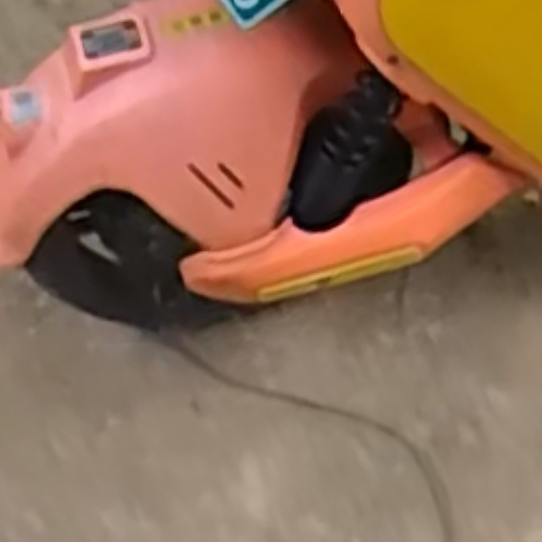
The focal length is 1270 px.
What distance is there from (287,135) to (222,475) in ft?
1.442

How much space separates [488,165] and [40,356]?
21.44 inches

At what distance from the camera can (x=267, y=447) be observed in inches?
54.03

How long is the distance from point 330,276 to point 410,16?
28.0 centimetres

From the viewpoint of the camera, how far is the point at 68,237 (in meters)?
1.251

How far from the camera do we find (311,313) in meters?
1.412

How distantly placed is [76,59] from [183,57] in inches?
3.69

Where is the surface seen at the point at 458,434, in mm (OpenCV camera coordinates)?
(199, 172, 1382)

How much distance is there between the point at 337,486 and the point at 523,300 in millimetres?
301

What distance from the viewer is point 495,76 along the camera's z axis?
106.8cm

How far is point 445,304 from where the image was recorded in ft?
4.744

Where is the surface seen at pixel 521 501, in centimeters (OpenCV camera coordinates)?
(25.9, 23.7, 135.6)

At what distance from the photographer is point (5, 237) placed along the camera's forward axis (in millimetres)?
1148

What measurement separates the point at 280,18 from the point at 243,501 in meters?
0.560

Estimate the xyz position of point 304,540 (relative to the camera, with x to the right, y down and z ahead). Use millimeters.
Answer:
(34, 271, 1327)

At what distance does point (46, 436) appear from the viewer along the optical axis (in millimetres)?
1361

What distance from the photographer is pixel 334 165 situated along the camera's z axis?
1094 mm

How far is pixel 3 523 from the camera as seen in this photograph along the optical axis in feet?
4.394
